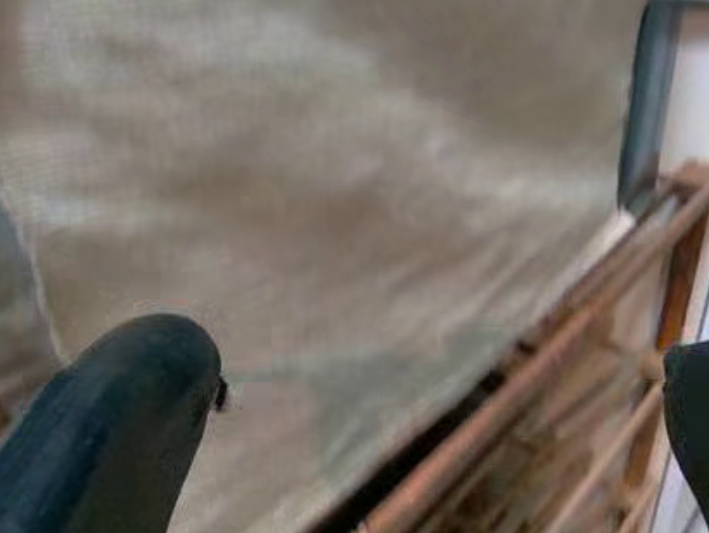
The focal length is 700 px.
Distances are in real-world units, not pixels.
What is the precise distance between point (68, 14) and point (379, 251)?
4.94 inches

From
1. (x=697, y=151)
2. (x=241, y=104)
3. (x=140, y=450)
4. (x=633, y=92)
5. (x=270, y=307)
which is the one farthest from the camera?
(x=697, y=151)

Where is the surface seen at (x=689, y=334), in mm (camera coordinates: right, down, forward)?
(319, 65, 651)

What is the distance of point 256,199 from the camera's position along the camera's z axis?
0.651 ft

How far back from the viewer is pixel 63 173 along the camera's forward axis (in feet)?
0.53

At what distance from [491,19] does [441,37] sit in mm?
29

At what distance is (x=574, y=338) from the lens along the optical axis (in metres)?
0.40

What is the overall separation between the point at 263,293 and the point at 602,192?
0.26 metres

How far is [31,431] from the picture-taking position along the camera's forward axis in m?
0.07

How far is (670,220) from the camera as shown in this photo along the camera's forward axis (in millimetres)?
506

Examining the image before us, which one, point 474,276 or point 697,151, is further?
point 697,151

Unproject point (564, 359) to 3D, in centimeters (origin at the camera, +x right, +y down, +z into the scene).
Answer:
(12.0, 5.3, 39.2)

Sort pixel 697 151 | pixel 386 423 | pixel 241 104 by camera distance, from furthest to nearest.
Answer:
pixel 697 151, pixel 386 423, pixel 241 104

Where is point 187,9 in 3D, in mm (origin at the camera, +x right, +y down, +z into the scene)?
(-39, -60, 168)

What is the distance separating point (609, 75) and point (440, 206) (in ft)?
0.51

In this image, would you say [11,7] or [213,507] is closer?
[11,7]

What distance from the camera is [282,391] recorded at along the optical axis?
0.752 feet

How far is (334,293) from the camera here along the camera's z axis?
0.769ft

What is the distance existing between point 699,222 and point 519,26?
1.313ft

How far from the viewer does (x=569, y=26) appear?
0.984ft

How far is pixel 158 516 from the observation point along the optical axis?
0.09m

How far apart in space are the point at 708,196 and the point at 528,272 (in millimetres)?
282

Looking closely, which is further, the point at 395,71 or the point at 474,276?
the point at 474,276
